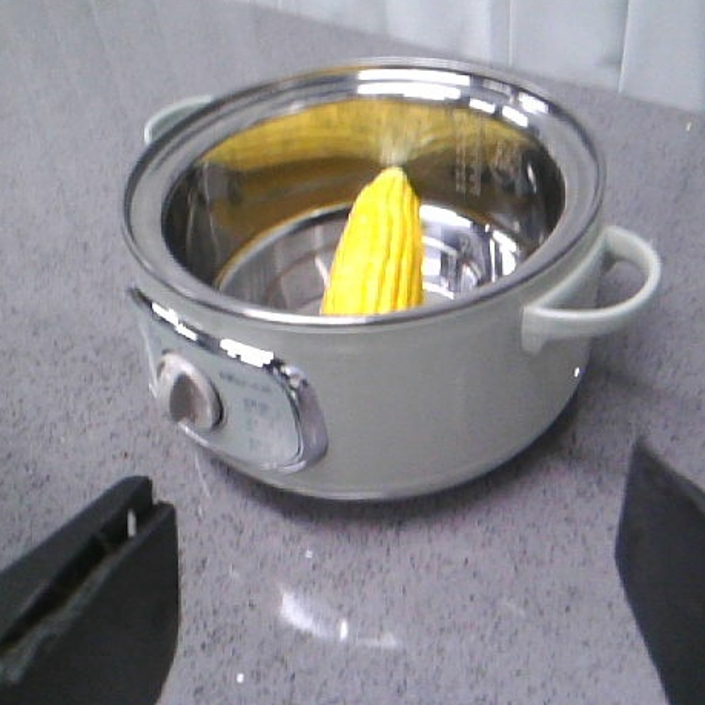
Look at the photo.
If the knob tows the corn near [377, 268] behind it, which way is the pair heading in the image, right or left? Left.
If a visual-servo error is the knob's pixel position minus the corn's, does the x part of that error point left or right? Left.
